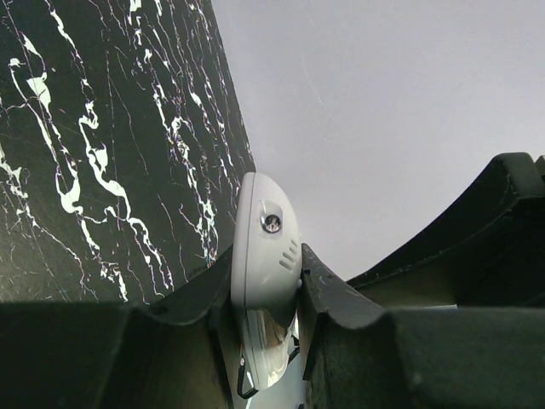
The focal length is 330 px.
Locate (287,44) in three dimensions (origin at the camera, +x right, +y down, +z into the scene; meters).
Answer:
(0.026, -0.309, 0.626)

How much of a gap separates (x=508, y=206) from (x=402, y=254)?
0.166 ft

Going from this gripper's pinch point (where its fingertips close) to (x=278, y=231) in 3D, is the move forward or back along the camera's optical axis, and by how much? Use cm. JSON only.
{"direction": "back", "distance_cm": 4.7}

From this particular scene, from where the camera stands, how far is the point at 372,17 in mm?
584

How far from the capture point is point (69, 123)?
241 mm

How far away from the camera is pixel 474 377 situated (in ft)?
0.098

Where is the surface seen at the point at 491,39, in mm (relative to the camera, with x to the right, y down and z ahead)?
(372, -286, 559)

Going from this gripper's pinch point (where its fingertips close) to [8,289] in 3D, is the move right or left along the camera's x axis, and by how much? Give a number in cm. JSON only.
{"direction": "left", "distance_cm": 14.6}

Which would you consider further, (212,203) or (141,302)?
(212,203)

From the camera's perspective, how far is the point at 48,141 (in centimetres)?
22.2

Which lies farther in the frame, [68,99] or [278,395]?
[278,395]

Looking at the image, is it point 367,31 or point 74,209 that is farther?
point 367,31

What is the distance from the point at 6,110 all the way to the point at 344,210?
622mm

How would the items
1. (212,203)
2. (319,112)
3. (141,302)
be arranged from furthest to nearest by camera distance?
1. (319,112)
2. (212,203)
3. (141,302)

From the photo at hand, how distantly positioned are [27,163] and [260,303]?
0.636 ft

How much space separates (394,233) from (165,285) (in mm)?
547

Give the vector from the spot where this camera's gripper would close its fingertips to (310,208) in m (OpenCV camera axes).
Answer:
(0.084, -0.018, 0.595)

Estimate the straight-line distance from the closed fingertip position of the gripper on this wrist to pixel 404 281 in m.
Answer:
0.064

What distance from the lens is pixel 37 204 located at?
0.680ft

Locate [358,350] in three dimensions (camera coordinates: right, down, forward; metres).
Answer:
(0.012, 0.021, 0.047)

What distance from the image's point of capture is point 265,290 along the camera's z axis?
0.316ft

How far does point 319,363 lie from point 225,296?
0.095 ft

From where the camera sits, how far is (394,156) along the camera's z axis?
66.3 cm

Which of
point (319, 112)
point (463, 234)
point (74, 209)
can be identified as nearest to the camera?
point (463, 234)

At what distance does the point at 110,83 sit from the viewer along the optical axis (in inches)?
11.40

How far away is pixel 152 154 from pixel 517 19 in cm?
61.9

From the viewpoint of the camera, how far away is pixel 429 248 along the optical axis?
0.141 metres
